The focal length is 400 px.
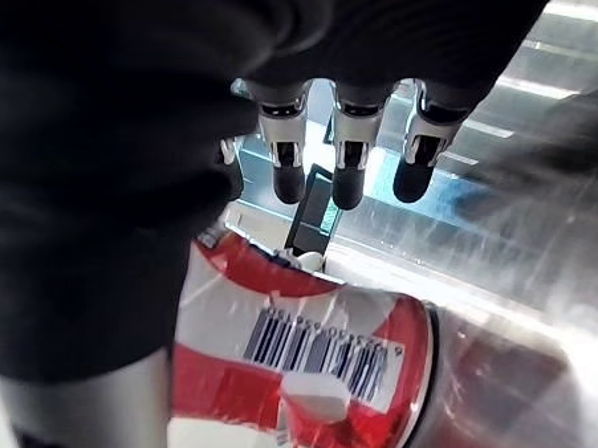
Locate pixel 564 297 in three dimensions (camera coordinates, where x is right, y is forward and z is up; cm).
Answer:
(6.5, 9.9, -1.8)

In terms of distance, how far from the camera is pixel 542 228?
121 millimetres

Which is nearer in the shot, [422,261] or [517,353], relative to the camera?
[517,353]

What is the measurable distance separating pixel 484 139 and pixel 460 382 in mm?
104

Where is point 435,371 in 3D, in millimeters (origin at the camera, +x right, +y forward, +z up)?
(48, 137, -52)

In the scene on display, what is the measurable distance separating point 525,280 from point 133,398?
10.9cm

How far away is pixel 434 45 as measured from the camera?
8.5 centimetres

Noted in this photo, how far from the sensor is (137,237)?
0.054 m

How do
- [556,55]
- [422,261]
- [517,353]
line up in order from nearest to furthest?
[517,353]
[556,55]
[422,261]

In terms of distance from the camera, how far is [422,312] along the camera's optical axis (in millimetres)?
148

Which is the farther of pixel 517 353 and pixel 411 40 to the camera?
pixel 517 353

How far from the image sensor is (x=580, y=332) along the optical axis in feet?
0.292

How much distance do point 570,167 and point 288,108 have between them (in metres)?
0.086

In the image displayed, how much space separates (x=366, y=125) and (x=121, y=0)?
10.5cm

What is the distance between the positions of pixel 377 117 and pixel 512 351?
8.4cm

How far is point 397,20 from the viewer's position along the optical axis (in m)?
0.075

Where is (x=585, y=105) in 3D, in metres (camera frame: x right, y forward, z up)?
(0.083, 0.123, 0.034)

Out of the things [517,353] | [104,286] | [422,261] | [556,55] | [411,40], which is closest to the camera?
[104,286]

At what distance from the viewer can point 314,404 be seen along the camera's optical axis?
0.450 ft

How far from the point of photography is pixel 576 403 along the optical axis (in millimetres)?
80

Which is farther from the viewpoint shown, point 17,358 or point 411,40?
point 411,40

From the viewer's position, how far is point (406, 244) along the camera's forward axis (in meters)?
0.233
